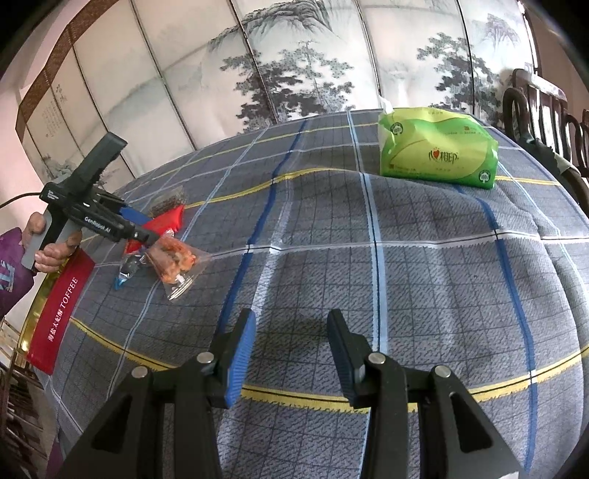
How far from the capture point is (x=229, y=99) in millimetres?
837

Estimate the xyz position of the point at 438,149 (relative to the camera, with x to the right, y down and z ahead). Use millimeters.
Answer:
(142, -100, 164)

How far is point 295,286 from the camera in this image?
0.504 ft

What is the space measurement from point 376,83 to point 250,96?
1.848ft

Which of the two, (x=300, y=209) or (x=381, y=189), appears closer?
(x=381, y=189)

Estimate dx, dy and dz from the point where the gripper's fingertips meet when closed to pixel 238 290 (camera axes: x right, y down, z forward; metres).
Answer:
(-0.040, -0.010, 0.037)

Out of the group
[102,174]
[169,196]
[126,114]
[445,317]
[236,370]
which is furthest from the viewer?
[102,174]

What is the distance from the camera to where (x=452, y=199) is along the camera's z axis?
0.485 ft

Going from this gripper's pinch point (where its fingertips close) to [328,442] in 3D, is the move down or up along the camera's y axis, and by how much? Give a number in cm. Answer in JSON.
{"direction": "down", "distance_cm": 5.6}

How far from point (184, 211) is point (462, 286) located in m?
0.333

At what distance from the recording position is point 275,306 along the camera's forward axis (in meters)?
0.148

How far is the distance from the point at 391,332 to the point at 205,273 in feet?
0.511

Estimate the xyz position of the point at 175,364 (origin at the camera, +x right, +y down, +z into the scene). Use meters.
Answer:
(-0.083, 0.080, 0.135)

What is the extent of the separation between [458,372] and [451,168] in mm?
183

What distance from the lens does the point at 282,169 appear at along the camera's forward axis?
0.926 ft

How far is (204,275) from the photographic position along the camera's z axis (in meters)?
0.190

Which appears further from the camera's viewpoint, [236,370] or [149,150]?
[149,150]

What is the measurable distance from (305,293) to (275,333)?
33 mm

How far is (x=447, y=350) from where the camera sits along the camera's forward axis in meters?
0.095

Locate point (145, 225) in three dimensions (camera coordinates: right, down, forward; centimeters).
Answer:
(-21.1, -4.3, 28.3)

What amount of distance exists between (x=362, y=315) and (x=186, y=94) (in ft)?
3.999

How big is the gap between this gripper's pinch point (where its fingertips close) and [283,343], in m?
0.017

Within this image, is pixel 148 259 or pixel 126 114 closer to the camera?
pixel 148 259

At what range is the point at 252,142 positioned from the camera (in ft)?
1.474

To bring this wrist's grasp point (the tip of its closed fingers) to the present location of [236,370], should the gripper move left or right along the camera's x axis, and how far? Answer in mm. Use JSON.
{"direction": "left", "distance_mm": 22}

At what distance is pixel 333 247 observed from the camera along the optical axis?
169 mm

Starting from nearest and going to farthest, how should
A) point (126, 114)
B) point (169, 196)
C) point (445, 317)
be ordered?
1. point (445, 317)
2. point (169, 196)
3. point (126, 114)
